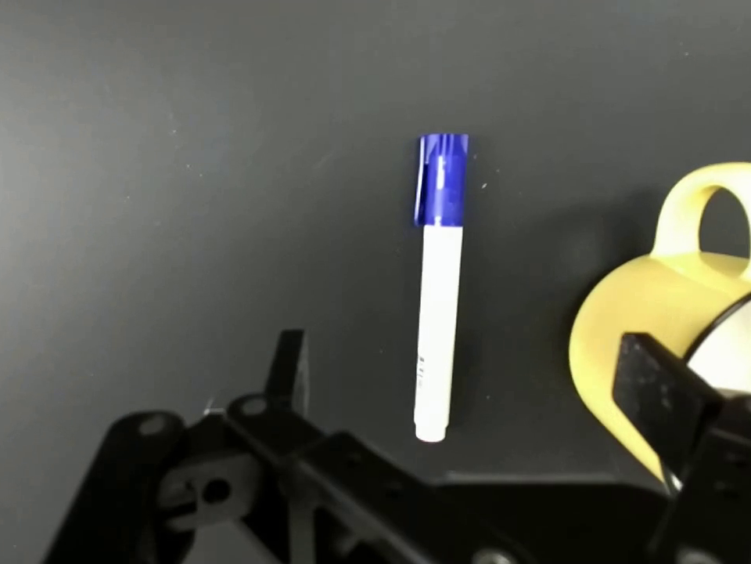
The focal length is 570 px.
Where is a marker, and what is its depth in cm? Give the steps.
Location: (443, 146)
Opposite edges: (423, 440), (444, 134)
Size in pixels = sqrt((444 - 423)^2 + (440 - 134)^2) = 307 px
Actual size: about 13.2 cm
Distance from the camera = focal length * actual size / size in pixels = 570 * 13.2 / 307 = 24.5 cm
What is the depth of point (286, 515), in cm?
9.9
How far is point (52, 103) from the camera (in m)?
0.23
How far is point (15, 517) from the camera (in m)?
0.27
